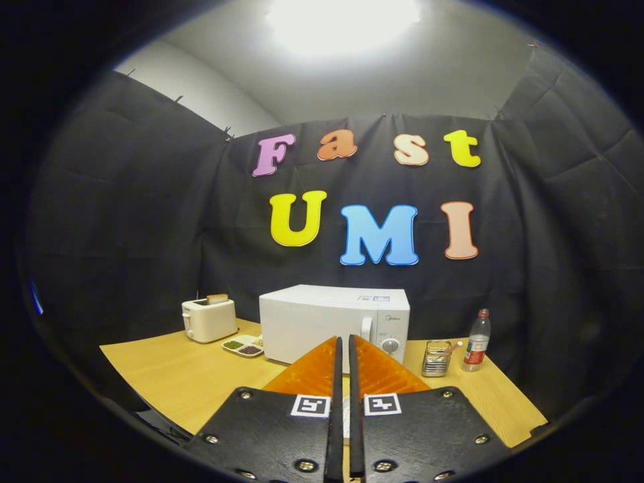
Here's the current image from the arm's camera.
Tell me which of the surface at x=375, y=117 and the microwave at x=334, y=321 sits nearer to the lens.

microwave at x=334, y=321

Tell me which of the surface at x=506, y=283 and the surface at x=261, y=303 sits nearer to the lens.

surface at x=261, y=303

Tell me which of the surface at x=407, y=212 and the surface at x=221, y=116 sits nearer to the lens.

surface at x=407, y=212

